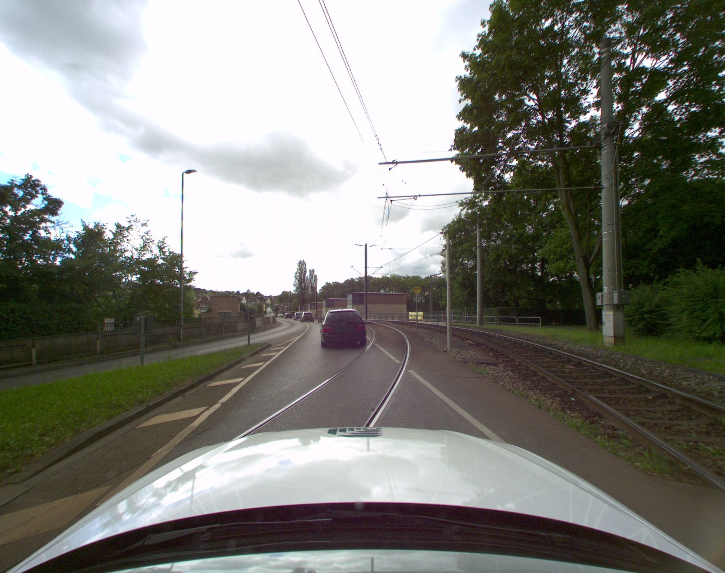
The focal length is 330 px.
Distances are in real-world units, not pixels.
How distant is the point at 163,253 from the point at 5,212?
7260 mm

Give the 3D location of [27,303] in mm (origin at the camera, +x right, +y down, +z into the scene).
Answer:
(-13299, 673, 12537)

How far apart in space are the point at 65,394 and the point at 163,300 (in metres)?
15.3

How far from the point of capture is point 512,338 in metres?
15.2

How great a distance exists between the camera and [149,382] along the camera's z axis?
6.13 metres

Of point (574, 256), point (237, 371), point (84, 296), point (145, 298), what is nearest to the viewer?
point (237, 371)

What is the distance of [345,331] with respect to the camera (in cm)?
1123

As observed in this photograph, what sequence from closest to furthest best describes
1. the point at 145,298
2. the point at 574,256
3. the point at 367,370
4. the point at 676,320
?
the point at 367,370 < the point at 676,320 < the point at 145,298 < the point at 574,256

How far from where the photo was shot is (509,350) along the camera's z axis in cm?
1194

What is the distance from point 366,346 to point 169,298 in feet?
45.6

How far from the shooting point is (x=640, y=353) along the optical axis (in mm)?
9451

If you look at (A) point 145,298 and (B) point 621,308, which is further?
(A) point 145,298

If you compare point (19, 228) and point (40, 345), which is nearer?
point (40, 345)

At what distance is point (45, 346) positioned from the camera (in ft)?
35.0

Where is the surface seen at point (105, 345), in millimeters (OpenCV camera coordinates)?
(-10291, 2351, 12706)

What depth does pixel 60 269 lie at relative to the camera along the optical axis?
12.4 metres

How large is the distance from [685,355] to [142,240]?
2340 cm

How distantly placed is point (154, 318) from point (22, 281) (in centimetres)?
899

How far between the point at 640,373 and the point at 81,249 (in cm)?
2012

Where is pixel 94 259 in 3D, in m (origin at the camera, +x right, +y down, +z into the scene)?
(-11.93, -1.18, 14.24)

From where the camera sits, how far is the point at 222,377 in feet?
25.3

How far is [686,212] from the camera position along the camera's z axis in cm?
1362

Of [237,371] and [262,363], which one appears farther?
[262,363]
